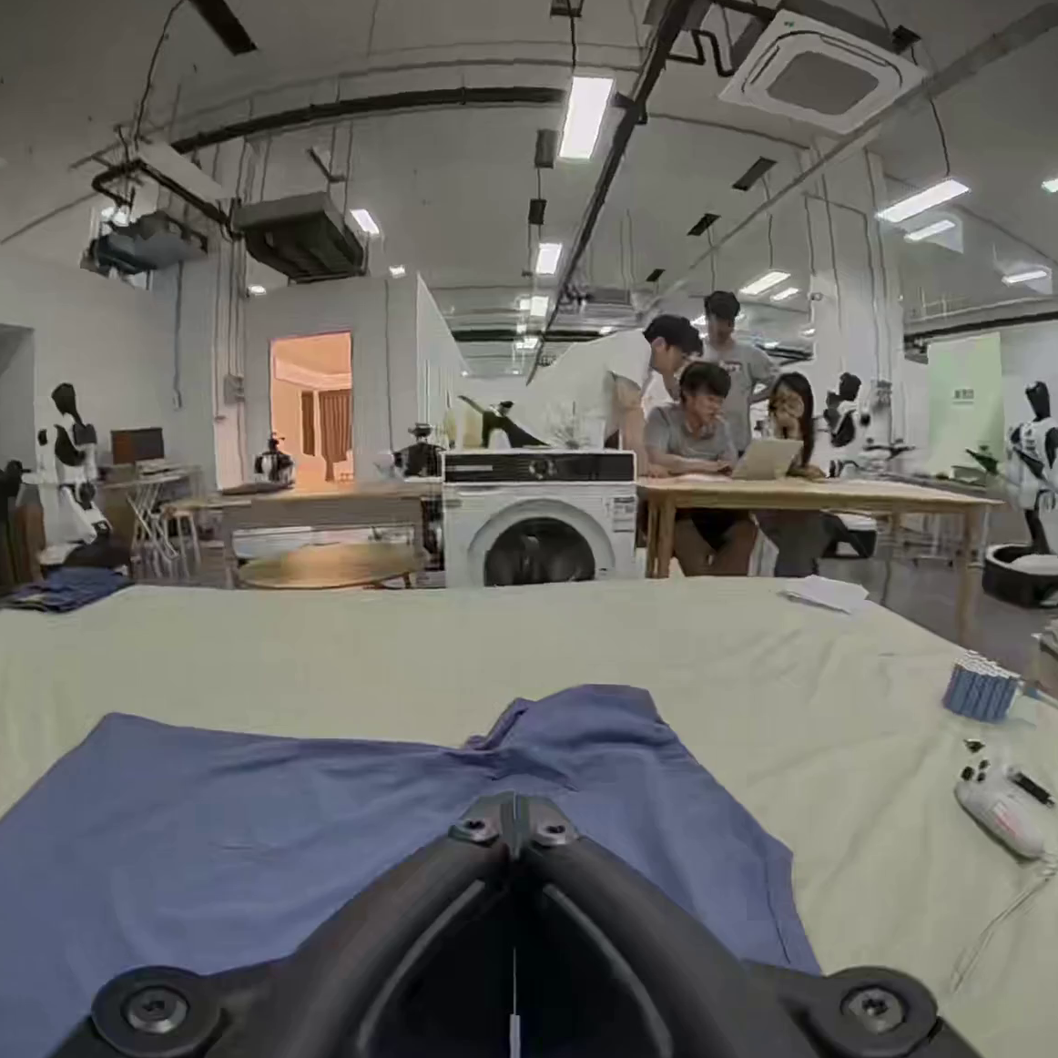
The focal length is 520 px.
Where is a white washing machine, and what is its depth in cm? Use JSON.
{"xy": [523, 514], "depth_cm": 152.7}
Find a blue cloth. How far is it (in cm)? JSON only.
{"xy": [164, 845], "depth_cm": 31.3}
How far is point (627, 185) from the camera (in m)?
6.516
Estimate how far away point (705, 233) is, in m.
7.771
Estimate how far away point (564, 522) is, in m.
1.545
